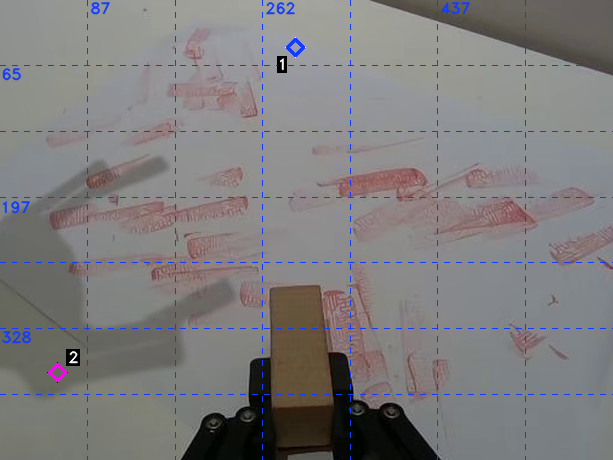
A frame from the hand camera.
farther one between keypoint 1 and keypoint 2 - Keypoint 1.
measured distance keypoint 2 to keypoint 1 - 216mm.
